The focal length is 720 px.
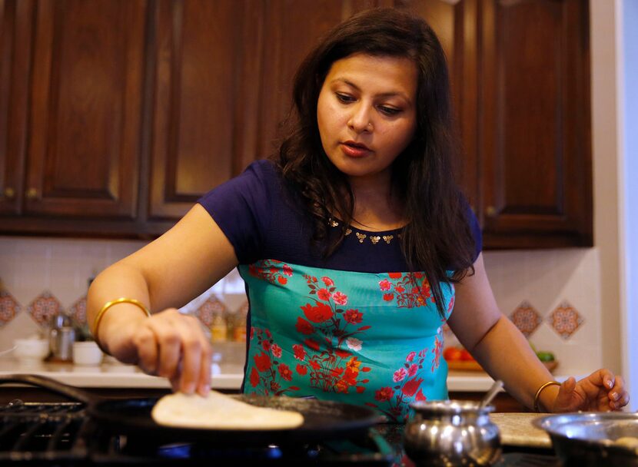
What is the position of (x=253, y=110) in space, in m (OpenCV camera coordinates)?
(-0.25, -0.46, 2.72)

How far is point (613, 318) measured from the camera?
2.73m

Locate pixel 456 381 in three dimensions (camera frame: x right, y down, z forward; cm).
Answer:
(47, 51, 249)

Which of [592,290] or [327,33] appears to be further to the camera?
[592,290]

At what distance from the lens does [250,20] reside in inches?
108

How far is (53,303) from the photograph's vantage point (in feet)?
9.59

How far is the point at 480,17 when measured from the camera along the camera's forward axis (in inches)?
111

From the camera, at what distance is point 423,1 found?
2.86 m

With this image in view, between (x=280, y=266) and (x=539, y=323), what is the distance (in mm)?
2069

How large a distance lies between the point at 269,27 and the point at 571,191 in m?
1.33

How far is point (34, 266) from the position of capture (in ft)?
9.64

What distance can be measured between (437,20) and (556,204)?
2.83ft

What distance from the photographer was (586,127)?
2824mm

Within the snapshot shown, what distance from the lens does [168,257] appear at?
107 centimetres

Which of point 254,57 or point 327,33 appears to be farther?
point 254,57

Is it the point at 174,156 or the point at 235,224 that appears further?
the point at 174,156

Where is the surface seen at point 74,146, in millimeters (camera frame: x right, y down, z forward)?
(-897, -320, 2639)

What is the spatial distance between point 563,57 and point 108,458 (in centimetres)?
270

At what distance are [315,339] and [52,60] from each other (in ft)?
6.36

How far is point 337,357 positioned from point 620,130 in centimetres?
196

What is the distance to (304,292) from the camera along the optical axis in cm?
118
